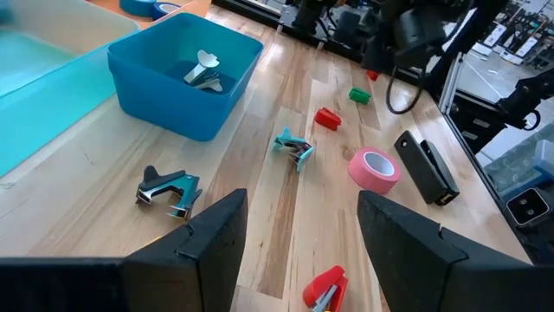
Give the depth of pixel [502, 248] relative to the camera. 0.353 meters
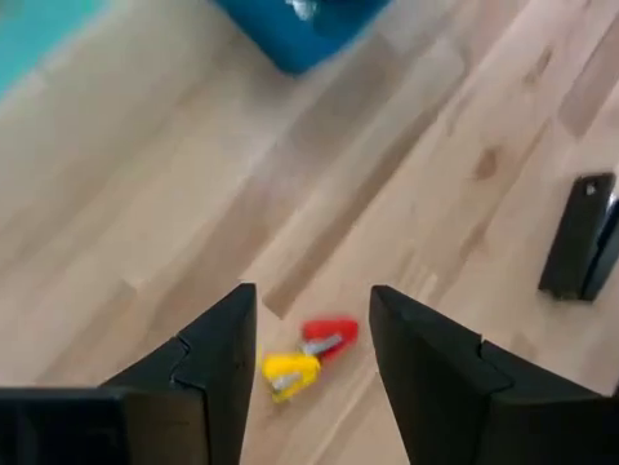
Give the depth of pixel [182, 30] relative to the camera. 0.286 meters
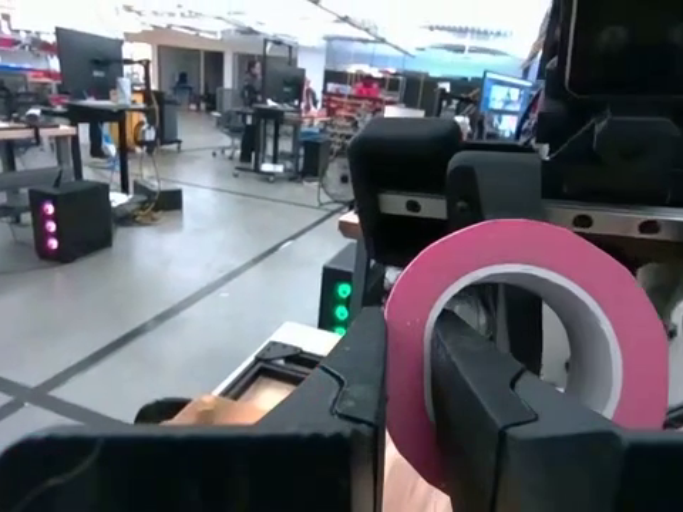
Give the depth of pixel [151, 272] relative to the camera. 3.199 meters
